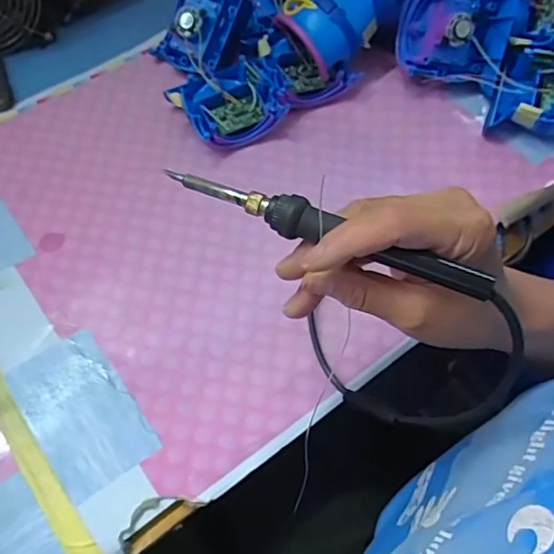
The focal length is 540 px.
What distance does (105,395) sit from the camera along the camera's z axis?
0.369 m

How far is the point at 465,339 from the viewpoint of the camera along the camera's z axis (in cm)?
30.8

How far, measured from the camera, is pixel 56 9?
55.0cm

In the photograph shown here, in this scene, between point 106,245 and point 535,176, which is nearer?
point 106,245

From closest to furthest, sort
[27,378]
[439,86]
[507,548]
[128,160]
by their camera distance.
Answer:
1. [507,548]
2. [27,378]
3. [128,160]
4. [439,86]

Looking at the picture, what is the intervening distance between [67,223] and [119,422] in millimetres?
177

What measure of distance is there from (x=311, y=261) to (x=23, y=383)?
23.4cm

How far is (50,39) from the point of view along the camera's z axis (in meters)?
0.543

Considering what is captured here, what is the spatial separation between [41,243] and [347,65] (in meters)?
0.319

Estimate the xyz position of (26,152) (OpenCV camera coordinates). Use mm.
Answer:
(-225, -111, 471)

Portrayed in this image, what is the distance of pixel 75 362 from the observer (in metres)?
0.378

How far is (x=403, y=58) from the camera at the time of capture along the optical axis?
0.507 metres

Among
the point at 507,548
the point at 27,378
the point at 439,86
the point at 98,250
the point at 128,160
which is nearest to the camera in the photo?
the point at 507,548

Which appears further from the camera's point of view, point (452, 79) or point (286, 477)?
point (452, 79)

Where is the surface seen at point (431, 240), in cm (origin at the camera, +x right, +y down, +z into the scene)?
(7.3, -1.7, 26.5)

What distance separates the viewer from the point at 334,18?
490mm

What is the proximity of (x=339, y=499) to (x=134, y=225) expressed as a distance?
0.282m

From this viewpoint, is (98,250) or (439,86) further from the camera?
(439,86)

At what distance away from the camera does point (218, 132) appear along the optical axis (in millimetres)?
477

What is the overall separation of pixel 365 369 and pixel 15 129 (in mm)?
380

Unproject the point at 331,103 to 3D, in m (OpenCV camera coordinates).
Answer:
(0.050, -0.165, 0.528)

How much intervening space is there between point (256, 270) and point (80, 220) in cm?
15.4

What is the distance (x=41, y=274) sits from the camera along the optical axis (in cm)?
41.3
